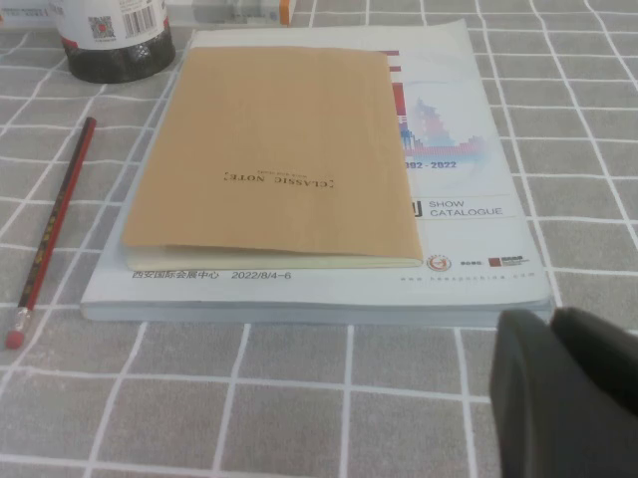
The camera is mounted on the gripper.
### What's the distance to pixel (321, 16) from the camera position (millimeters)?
530

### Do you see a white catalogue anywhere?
Yes.

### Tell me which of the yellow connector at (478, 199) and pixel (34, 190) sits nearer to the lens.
Not visible.

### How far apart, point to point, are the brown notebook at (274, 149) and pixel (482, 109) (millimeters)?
143

